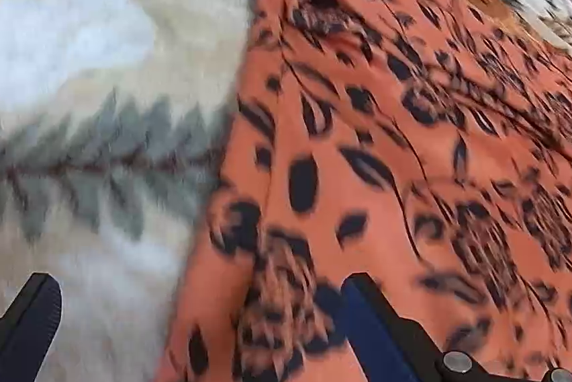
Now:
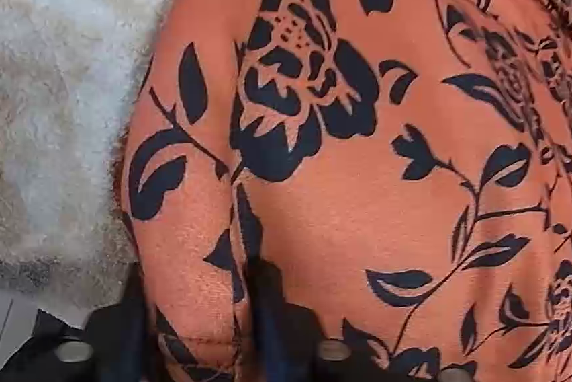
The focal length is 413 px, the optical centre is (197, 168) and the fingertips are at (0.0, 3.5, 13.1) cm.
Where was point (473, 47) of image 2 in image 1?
[437, 247]
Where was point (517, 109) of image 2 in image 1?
[480, 283]
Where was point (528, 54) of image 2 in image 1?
[504, 203]
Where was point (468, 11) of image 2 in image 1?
[441, 195]
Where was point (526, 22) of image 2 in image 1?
[505, 166]
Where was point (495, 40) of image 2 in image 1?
[467, 211]
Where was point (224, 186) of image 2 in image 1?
out of view
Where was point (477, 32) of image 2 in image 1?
[448, 216]
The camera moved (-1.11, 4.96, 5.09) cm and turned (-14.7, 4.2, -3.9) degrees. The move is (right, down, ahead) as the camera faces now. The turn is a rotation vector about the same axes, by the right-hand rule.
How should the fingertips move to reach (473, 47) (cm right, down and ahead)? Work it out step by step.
Match in image 1: (437, 247)
Lens distortion: too large to triangulate
Depth by eye ≈ 14.0 cm
Right of the camera ≈ 11.7 cm
Down from the camera ≈ -5.1 cm
From the fingertips = (right, down, depth) − fingertips = (11.7, -5.1, 14.0) − (0.0, 3.5, 13.1) = (11.7, -8.6, 0.9) cm
If I closed now, would that point be between the fingertips? no
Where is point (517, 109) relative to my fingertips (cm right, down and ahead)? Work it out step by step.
Match in image 1: (480, 283)
Lens distortion: too large to triangulate
Depth by eye ≈ 14.2 cm
Right of the camera ≈ 14.3 cm
Down from the camera ≈ -2.6 cm
From the fingertips = (right, down, depth) − fingertips = (14.3, -2.6, 14.2) − (0.0, 3.5, 13.1) = (14.3, -6.1, 1.1) cm
If I closed now, would that point be between the fingertips? no
